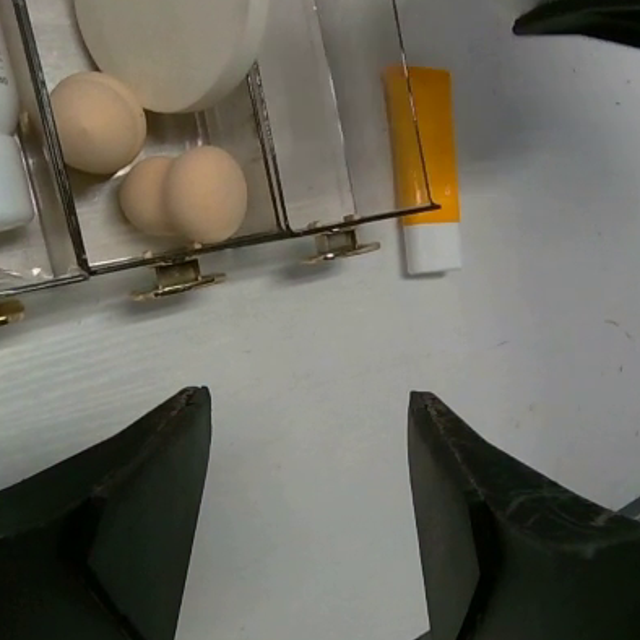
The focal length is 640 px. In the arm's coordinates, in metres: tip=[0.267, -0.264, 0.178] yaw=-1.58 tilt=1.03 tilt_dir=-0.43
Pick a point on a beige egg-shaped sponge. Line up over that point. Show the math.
Beige egg-shaped sponge: pixel (101, 119)
Spot straight below the gripper: (116, 375)
Offset right in the picture ≈ -0.021 m
Offset up in the picture ≈ 0.095 m
Picture right, in the arm's axes = (cos(yaw), sin(yaw)) = (cos(-1.58), sin(-1.58)) = (-0.009, -1.000)
Picture up, in the arm's axes = (-sin(yaw), cos(yaw)) = (1.000, -0.009)
Move = offset right · picture right + offset up · picture up = -0.021 · (-0.009, -1.000) + 0.095 · (1.000, -0.009) = (0.095, 0.020) m
Target = tip + move = (0.267, -0.264) + (0.095, 0.020) = (0.362, -0.244) m
Length of the move = √(0.095² + 0.020²) = 0.097 m
Lined up to begin with (within 0.02 m)? 0.097 ≥ 0.02, so no
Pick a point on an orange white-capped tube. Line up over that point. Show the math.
Orange white-capped tube: pixel (432, 252)
Spot straight below the gripper: (116, 375)
Offset right in the picture ≈ 0.167 m
Offset up in the picture ≈ 0.065 m
Picture right, in the arm's axes = (cos(yaw), sin(yaw)) = (cos(-1.58), sin(-1.58)) = (-0.009, -1.000)
Picture up, in the arm's axes = (-sin(yaw), cos(yaw)) = (1.000, -0.009)
Move = offset right · picture right + offset up · picture up = 0.167 · (-0.009, -1.000) + 0.065 · (1.000, -0.009) = (0.063, -0.168) m
Target = tip + move = (0.267, -0.264) + (0.063, -0.168) = (0.330, -0.432) m
Length of the move = √(0.063² + (-0.168)²) = 0.179 m
Lined up to begin with (within 0.02 m)? 0.179 ≥ 0.02, so no
